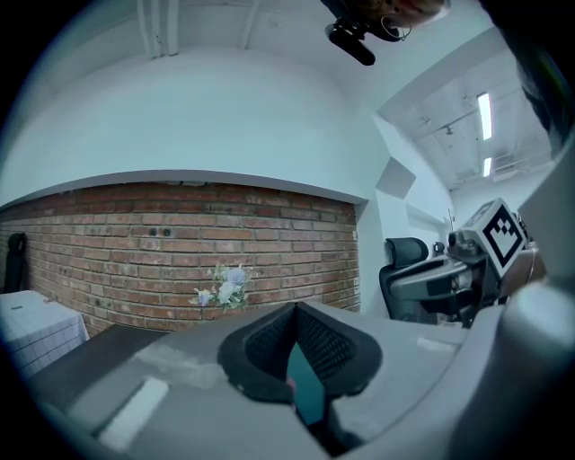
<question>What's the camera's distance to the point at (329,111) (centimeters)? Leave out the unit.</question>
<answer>76.8</answer>
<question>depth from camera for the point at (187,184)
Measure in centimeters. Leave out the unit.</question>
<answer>51.2</answer>
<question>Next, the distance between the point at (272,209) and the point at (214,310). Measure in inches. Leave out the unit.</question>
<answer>21.0</answer>
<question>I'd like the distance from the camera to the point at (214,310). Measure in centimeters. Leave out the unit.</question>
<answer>49.1</answer>
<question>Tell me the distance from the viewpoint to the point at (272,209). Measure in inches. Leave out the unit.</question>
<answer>25.7</answer>
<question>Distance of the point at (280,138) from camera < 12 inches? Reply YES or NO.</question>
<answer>NO.</answer>
